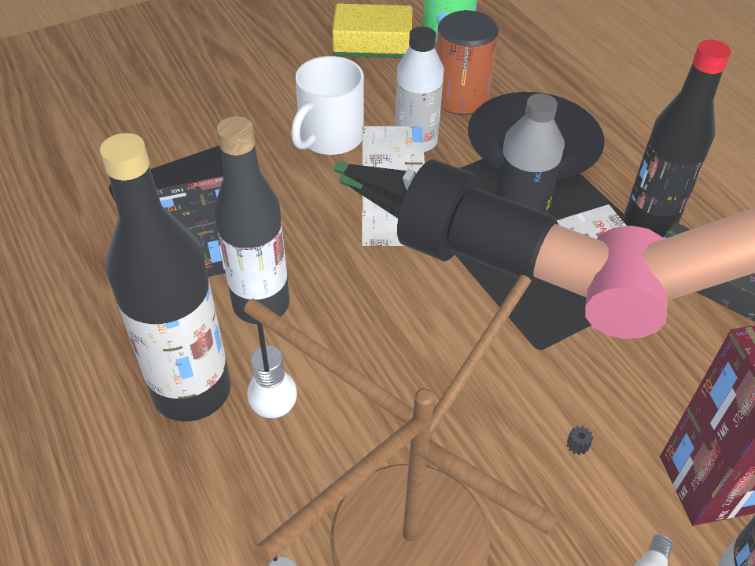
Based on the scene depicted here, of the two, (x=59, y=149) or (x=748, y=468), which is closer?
(x=748, y=468)

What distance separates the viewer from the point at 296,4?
1239 millimetres

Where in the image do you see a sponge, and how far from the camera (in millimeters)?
(371, 30), 1128 millimeters

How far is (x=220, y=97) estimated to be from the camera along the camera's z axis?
1.095m

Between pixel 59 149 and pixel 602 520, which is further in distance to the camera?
pixel 59 149

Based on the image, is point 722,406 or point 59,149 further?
point 59,149

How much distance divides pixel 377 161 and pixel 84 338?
0.357 metres

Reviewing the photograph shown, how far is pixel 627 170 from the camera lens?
3.323ft

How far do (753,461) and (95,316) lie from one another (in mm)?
626

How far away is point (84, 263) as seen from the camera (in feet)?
2.971

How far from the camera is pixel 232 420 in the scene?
2.566ft

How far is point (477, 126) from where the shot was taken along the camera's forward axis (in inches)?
40.98

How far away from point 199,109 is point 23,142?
0.218 meters

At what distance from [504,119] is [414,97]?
0.500ft

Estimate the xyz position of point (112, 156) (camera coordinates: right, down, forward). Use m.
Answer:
(-0.180, -0.086, 0.569)

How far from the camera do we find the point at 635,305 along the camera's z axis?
0.631 metres

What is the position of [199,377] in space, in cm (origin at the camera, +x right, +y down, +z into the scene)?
(-15.7, 8.3, 73.7)

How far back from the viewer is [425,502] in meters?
0.717
